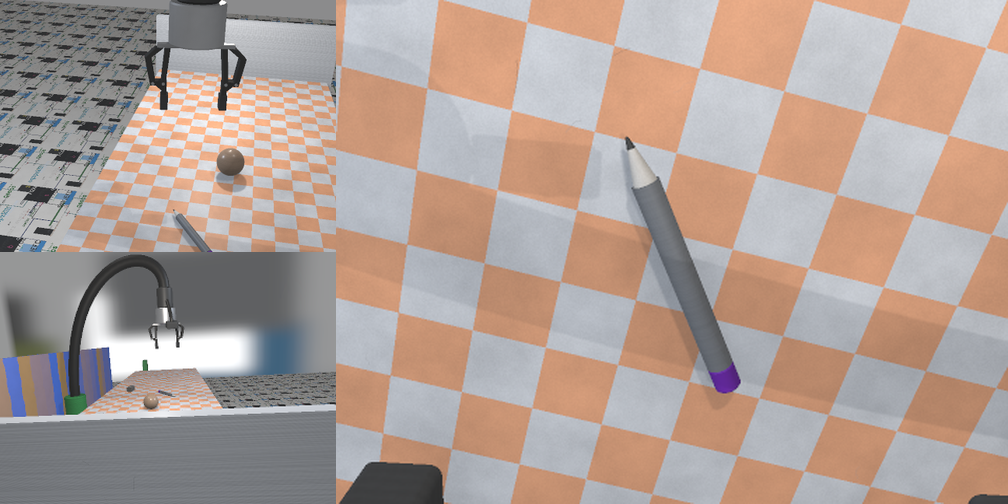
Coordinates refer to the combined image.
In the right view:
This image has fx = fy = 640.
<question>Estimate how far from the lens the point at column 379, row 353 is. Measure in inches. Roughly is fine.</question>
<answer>13 in</answer>
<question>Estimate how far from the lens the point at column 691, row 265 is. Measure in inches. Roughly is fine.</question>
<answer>12 in</answer>
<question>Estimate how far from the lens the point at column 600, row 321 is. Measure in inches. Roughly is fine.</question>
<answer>12 in</answer>
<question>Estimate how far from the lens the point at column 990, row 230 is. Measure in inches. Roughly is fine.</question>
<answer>12 in</answer>
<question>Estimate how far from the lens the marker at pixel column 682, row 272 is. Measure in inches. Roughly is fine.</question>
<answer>11 in</answer>
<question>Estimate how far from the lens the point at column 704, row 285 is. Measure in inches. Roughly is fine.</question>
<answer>12 in</answer>
